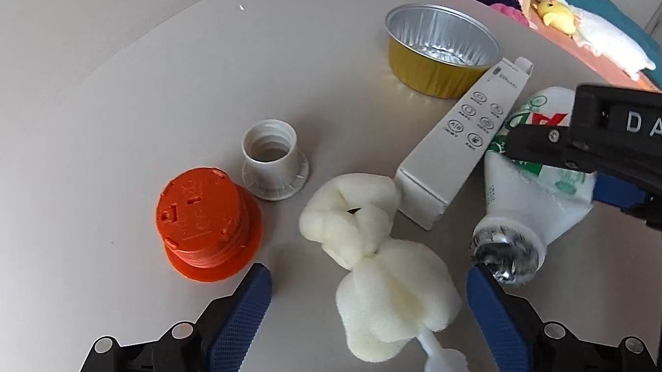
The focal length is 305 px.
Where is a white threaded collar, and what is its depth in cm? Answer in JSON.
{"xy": [274, 165], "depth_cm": 11.9}
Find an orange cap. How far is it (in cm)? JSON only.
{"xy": [205, 222], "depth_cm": 9.4}
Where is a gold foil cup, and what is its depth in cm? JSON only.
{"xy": [441, 49], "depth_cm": 21.2}
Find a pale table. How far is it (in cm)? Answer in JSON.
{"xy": [124, 91], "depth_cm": 15.6}
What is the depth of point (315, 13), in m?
0.23
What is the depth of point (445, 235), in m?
0.14
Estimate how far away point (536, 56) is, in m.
0.26
